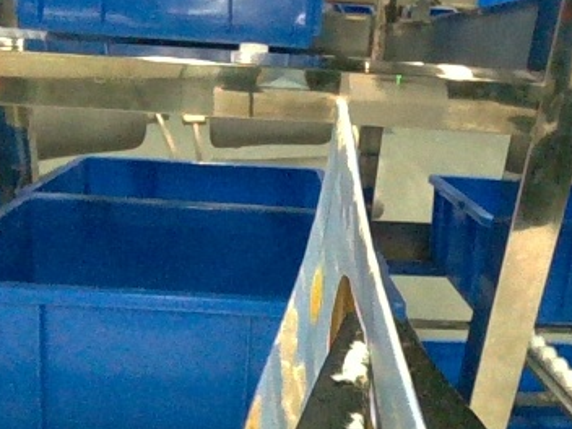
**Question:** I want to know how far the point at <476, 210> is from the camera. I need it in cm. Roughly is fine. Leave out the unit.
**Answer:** 99

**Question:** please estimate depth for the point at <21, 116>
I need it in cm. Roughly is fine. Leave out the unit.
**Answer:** 112

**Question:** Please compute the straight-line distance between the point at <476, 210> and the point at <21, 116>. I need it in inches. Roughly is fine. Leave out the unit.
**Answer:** 30

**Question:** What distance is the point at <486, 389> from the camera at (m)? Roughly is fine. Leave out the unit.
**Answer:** 0.54

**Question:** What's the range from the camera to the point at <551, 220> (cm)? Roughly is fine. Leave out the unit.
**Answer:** 48

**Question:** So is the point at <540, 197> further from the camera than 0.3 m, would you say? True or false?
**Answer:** True

